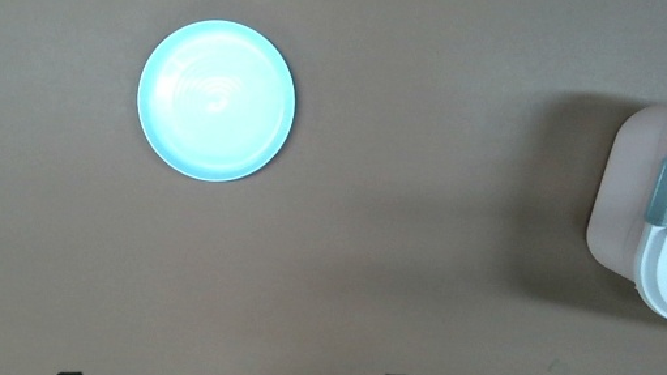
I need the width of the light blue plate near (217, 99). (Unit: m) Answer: 0.19 meters
